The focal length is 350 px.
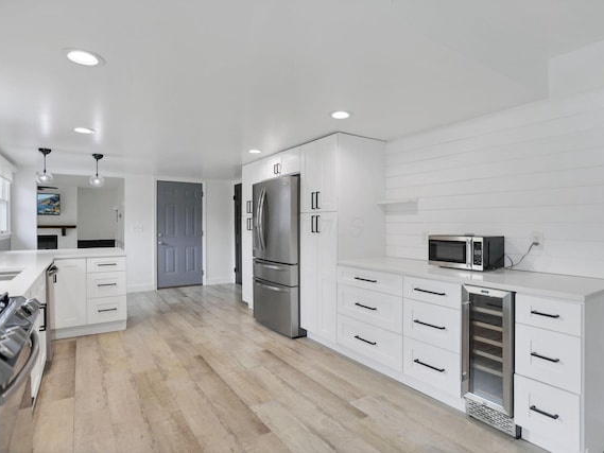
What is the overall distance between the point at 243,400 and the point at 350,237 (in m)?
1.67

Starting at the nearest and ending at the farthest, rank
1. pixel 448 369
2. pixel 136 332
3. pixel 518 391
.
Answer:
pixel 518 391 < pixel 448 369 < pixel 136 332

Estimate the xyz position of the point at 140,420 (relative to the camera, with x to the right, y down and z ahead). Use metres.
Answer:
(-0.99, 1.19, 2.13)

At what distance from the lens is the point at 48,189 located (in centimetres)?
804

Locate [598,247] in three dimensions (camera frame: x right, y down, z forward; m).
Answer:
(1.80, 0.13, 2.16)

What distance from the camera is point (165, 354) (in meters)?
3.18

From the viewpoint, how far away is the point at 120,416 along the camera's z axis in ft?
7.15

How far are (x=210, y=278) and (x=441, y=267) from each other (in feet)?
16.2

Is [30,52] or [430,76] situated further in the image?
[430,76]

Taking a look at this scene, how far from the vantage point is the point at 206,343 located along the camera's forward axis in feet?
11.5

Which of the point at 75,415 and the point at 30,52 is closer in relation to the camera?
the point at 30,52

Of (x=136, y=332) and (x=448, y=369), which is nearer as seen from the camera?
(x=448, y=369)

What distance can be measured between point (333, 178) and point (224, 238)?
409 cm

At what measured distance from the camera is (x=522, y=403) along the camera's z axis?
1.91 meters

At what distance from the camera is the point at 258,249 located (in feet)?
13.4

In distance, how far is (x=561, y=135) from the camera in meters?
2.34

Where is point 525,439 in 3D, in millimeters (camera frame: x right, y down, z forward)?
(1231, 1174, 1953)

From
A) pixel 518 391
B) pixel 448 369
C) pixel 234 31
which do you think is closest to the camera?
pixel 234 31

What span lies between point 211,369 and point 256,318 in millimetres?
1345

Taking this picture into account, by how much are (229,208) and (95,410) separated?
4898mm

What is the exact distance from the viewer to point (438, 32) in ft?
5.39

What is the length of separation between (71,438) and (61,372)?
3.48ft

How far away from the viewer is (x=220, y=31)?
1.56 meters
